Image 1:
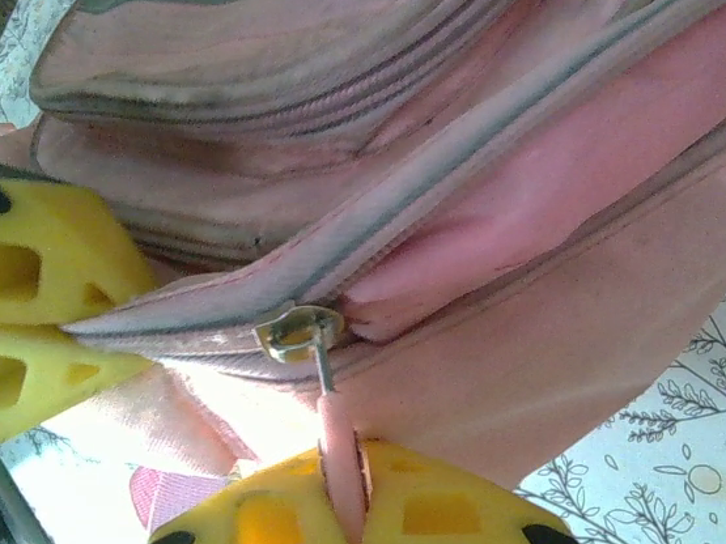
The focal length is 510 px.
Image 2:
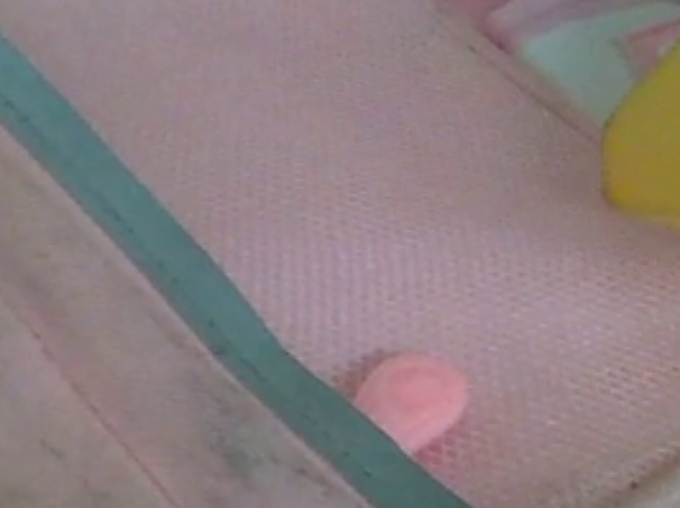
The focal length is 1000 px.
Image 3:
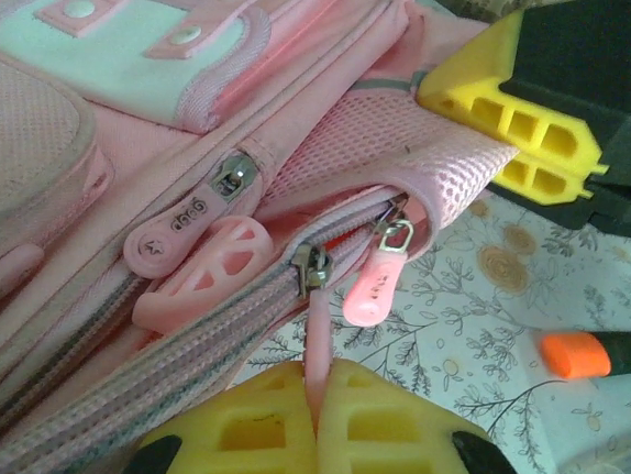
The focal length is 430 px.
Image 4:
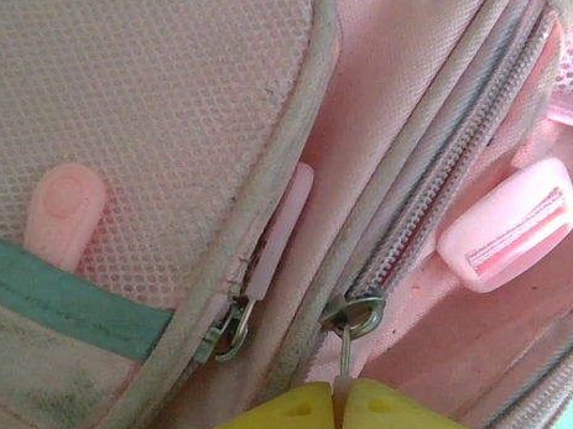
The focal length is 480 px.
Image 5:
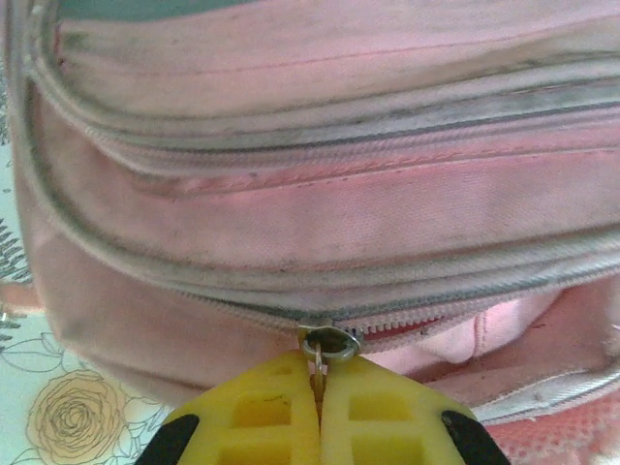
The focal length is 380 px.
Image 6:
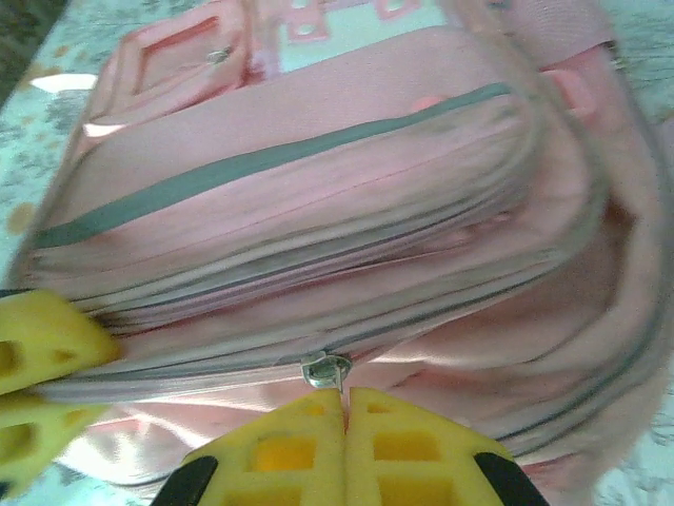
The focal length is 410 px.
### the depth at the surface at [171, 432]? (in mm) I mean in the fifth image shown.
~60 millimetres

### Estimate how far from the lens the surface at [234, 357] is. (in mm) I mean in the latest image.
~126 millimetres

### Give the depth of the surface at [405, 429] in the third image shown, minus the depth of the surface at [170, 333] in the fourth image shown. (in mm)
-20 millimetres

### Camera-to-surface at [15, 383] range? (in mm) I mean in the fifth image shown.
~164 millimetres

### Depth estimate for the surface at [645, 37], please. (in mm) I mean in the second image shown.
~231 millimetres

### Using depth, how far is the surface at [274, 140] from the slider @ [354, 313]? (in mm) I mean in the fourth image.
~39 millimetres

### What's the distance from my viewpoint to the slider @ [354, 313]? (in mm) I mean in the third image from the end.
~99 millimetres

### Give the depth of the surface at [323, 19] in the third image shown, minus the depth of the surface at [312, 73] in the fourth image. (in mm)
88 millimetres

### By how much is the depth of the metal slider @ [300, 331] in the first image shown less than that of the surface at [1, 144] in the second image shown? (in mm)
68 millimetres

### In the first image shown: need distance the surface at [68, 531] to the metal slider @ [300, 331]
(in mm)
~320 millimetres

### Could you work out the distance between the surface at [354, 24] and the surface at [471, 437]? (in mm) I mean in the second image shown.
~97 millimetres

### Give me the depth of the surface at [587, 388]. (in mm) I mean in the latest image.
~136 millimetres

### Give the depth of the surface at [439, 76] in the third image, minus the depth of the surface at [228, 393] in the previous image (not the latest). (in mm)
77 millimetres

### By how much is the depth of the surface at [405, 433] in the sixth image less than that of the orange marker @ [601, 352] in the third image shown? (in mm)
182 millimetres

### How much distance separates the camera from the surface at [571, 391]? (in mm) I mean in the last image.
~136 millimetres

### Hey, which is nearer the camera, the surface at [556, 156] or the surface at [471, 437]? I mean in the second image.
The surface at [471, 437]

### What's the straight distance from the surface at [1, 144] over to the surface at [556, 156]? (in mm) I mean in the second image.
~93 millimetres

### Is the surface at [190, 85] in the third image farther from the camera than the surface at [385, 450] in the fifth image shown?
Yep

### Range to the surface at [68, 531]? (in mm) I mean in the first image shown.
~307 millimetres

